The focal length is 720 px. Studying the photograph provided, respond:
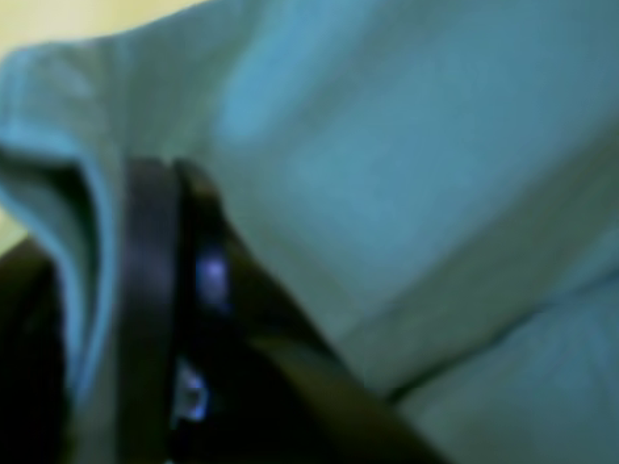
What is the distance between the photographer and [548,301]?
0.20 meters

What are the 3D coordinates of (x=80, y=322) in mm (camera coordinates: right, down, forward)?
(-31, 12, 93)

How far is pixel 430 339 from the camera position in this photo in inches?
7.35

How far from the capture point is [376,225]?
183 millimetres

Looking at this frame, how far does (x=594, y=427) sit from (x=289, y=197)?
98mm

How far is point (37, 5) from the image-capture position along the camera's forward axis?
165mm

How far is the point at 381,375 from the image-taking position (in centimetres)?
18.0

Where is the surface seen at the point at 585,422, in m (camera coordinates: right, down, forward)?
(0.067, 0.049, 0.200)

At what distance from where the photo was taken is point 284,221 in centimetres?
17.3

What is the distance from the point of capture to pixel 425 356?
18.7 centimetres

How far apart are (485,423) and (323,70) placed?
96 millimetres

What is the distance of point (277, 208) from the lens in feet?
0.56

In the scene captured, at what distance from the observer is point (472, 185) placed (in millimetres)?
195

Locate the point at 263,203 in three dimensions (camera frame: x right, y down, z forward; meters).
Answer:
(-0.011, -0.007, 0.171)
